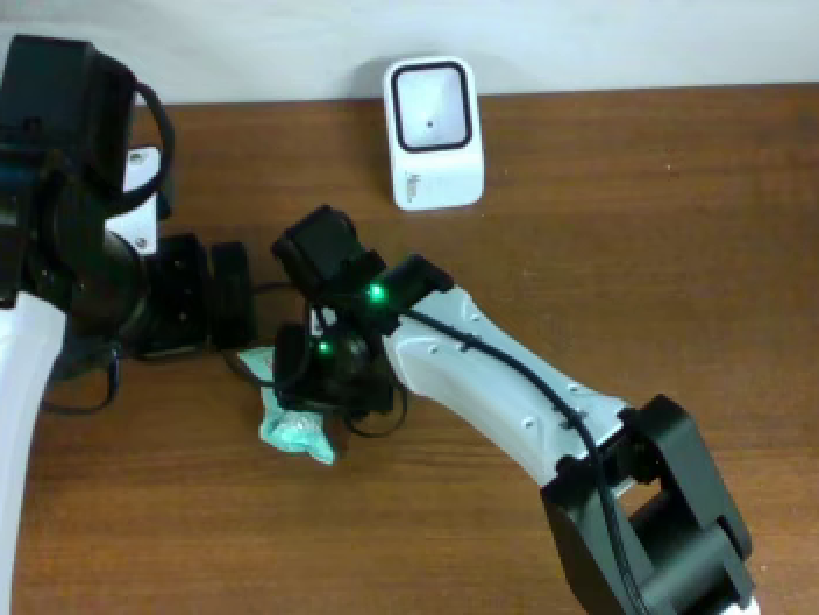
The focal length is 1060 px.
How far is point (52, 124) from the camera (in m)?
0.485
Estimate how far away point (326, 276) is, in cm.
75.7
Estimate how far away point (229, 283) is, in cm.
61.6
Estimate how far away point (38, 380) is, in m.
0.451
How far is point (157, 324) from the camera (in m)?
0.593
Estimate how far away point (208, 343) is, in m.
0.596
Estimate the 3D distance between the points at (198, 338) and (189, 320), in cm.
1.2
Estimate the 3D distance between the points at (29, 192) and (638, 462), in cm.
35.3
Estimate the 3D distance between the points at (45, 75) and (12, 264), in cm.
12.3
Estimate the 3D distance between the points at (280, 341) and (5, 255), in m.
0.444
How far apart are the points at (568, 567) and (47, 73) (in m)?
0.371
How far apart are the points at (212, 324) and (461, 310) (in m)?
0.162
